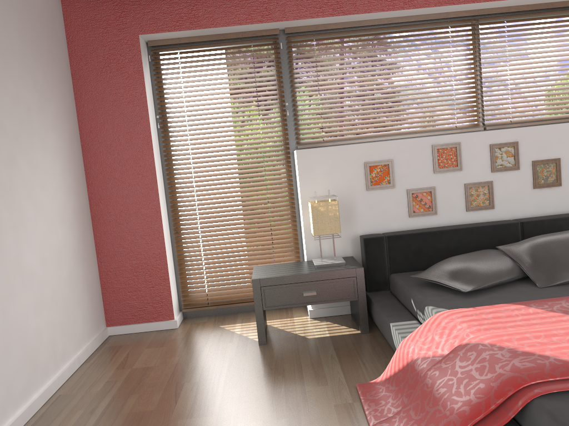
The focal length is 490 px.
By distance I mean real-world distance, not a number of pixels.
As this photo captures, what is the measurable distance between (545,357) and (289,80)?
263cm

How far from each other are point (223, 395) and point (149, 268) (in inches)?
55.3

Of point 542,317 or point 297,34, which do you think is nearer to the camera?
point 542,317

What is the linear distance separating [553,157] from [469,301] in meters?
1.58

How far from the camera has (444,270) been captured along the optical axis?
2.82m

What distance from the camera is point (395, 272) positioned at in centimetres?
333

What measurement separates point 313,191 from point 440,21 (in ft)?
5.31

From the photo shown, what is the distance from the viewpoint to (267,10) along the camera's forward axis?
343 cm

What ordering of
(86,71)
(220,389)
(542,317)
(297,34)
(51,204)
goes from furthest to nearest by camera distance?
1. (297,34)
2. (86,71)
3. (51,204)
4. (220,389)
5. (542,317)

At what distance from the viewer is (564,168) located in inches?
137

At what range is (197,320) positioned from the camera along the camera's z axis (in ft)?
12.3

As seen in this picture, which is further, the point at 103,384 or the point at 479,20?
the point at 479,20

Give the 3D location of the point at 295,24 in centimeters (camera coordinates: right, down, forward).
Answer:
(8, -136, 355)

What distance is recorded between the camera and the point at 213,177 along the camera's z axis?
12.2 ft

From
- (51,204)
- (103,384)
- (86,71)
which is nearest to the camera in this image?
(103,384)

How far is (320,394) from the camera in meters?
2.35

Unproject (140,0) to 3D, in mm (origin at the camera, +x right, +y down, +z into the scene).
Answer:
(-993, -1464, 3395)

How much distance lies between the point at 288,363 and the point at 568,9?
3.31 m

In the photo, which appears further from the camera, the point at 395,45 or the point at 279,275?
the point at 395,45

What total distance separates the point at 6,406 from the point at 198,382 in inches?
35.2

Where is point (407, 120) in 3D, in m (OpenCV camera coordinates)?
(0.94, -0.71, 3.76)

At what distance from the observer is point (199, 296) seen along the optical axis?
378 cm

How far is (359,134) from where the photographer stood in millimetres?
3763
